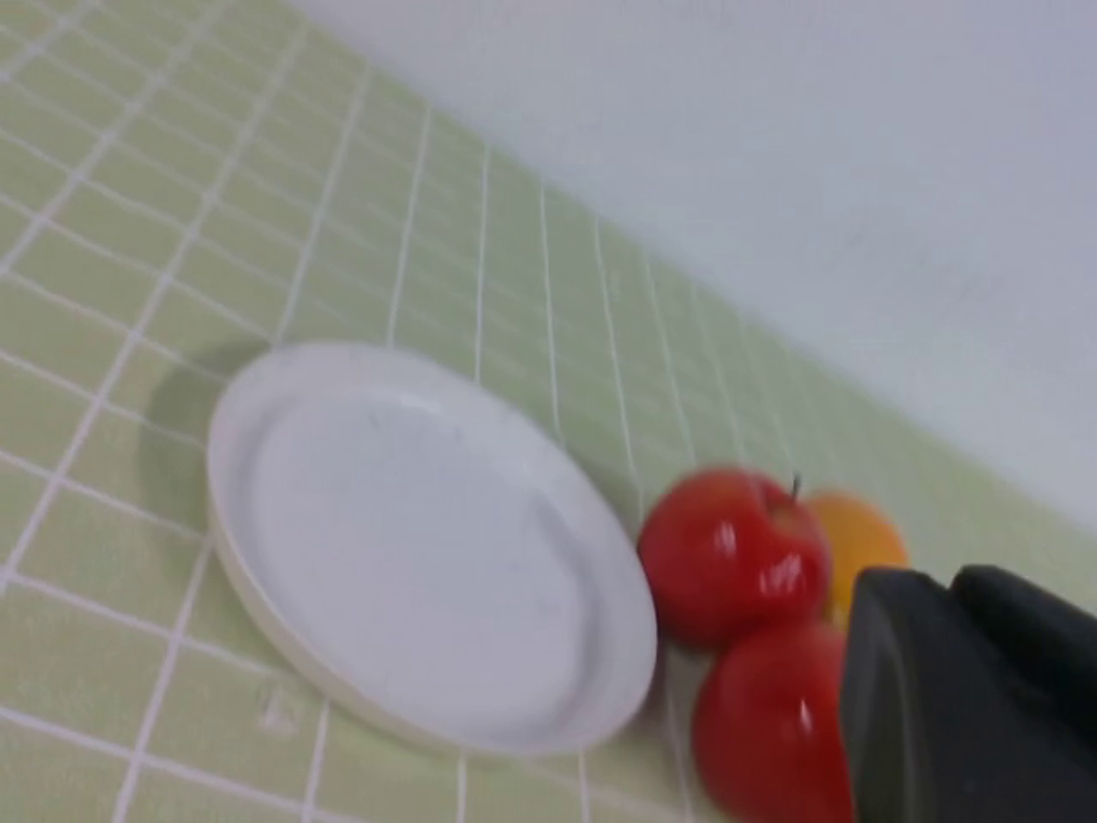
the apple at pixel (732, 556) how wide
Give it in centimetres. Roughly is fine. Close to 7 centimetres.
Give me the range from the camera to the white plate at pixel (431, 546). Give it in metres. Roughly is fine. 0.38 metres from the camera.
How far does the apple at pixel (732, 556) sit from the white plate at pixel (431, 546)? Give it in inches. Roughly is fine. ~5 inches
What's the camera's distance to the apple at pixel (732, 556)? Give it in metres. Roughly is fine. Roughly 0.40 metres.
